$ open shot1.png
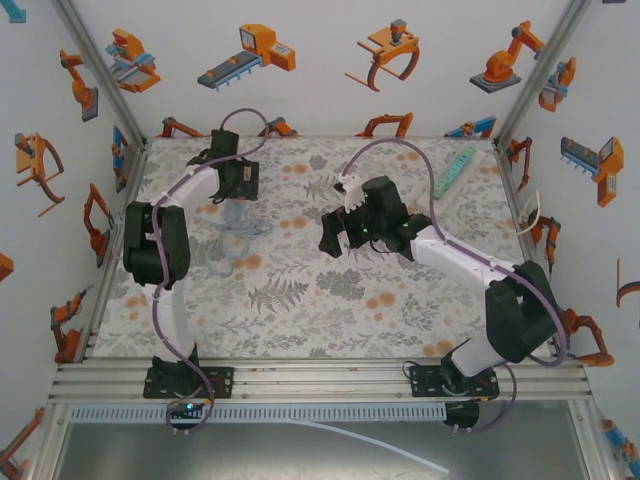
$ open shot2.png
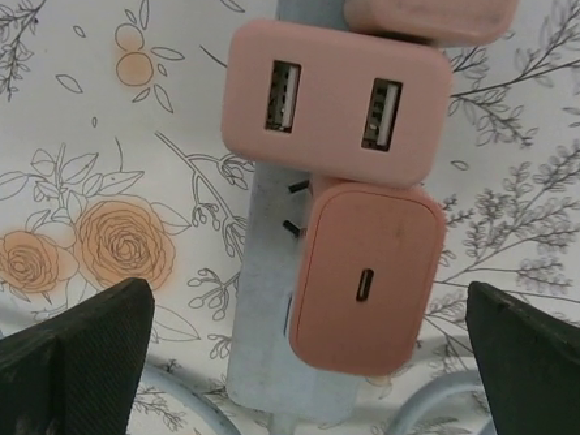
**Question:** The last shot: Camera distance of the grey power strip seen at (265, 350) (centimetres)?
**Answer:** That's 16.6 centimeters.

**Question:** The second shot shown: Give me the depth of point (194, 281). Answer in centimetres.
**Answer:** Estimated at 19.4 centimeters.

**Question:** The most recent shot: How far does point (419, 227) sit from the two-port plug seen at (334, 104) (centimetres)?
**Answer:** 2.9 centimeters

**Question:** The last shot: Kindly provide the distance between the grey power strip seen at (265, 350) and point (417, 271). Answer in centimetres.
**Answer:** approx 8.0 centimeters

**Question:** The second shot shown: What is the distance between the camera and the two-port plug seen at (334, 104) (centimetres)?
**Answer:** About 9.1 centimeters.

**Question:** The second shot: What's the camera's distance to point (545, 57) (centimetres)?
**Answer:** 15.5 centimeters, roughly.

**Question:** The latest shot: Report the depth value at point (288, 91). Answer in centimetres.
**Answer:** 9.3 centimeters from the camera.

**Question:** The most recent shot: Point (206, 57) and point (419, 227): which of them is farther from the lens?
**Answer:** Point (206, 57) is the more distant one.

